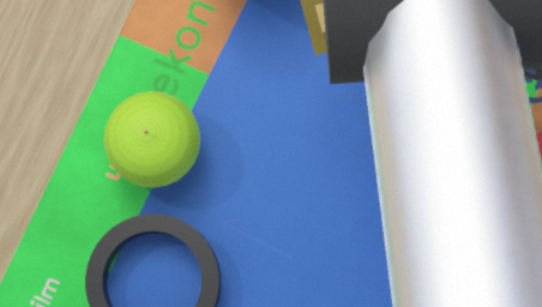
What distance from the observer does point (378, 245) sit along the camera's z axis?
104.2cm

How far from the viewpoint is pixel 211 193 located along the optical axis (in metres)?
1.053

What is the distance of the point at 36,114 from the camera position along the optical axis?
6.009ft

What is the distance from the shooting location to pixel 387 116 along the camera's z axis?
63.7cm

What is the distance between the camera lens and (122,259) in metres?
1.049

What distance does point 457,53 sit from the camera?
632 mm

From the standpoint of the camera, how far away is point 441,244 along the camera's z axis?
0.588 meters
